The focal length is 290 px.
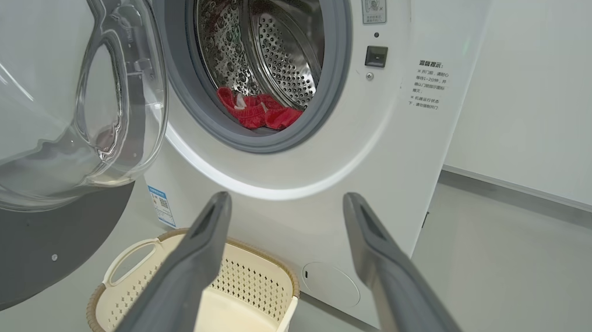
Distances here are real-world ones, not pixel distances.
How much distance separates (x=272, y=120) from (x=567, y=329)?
691mm

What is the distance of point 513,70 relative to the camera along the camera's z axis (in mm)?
756

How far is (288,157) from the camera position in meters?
0.44

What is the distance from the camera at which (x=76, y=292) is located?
1.804 ft

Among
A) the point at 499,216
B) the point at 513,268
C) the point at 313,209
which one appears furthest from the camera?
the point at 499,216

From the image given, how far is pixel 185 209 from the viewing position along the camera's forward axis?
61.3cm

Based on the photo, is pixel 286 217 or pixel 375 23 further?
pixel 286 217

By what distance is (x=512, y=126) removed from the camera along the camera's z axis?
80.2 centimetres

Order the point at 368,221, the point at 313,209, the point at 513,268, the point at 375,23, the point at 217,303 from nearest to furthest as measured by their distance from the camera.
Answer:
the point at 368,221
the point at 375,23
the point at 313,209
the point at 217,303
the point at 513,268

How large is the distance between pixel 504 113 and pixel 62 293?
3.807 ft

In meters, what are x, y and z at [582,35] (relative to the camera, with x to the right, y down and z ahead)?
(0.629, -0.287, 0.667)

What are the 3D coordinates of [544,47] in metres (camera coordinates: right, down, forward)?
(0.575, -0.273, 0.709)

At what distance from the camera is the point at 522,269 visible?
2.190ft

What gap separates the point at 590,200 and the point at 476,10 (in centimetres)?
83.7

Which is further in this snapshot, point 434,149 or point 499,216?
point 499,216

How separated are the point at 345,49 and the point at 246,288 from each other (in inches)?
17.26

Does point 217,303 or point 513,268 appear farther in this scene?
point 513,268

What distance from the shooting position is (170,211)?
2.148 ft

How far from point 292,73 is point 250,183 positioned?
1.090 ft

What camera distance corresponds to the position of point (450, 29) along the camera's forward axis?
27.7 centimetres

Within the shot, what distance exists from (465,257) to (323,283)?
0.41m

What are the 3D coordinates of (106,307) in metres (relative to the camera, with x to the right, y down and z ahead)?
(-0.289, 0.216, 0.391)

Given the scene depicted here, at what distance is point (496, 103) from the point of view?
2.628 feet
